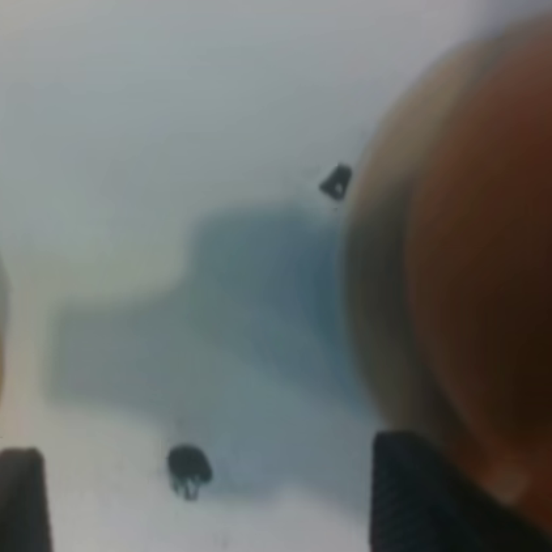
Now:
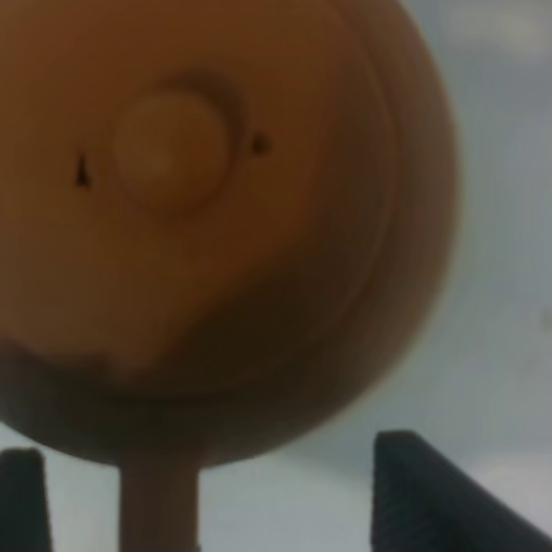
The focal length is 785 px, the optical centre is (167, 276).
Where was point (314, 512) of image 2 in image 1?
out of view
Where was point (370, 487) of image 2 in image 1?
on the gripper
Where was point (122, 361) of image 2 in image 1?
out of view
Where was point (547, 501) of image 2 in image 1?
out of view
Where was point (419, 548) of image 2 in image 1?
on the gripper
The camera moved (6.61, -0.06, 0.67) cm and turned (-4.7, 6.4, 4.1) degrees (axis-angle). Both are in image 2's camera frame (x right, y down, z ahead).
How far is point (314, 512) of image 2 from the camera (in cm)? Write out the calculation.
In image 1: out of view, so can't triangulate
Estimated depth ≈ 16.1 cm
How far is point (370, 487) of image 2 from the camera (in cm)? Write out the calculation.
In image 1: it moves with the camera, so can't triangulate
Estimated depth ≈ 9.7 cm
